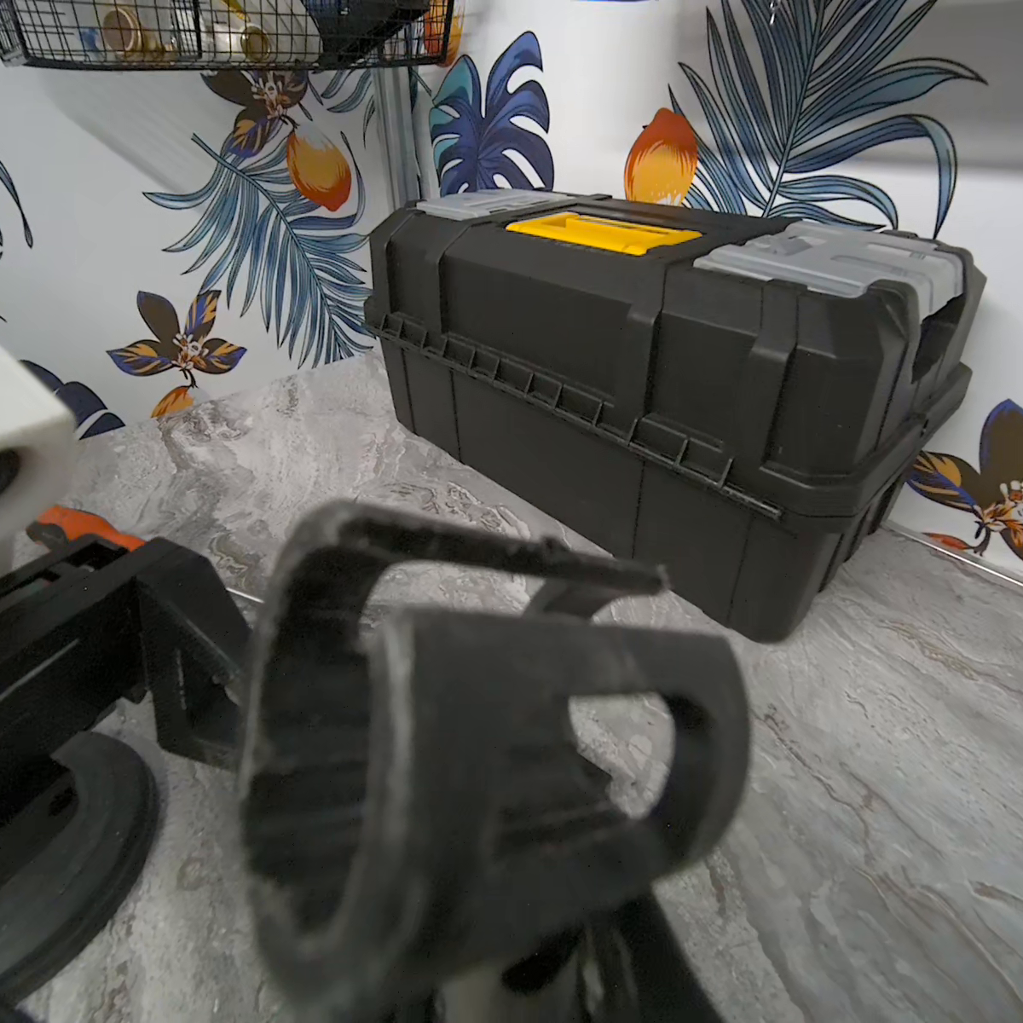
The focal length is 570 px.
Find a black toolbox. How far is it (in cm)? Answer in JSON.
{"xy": [713, 410], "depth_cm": 29.4}
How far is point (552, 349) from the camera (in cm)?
36.6
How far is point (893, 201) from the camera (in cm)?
38.0
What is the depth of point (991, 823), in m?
0.26
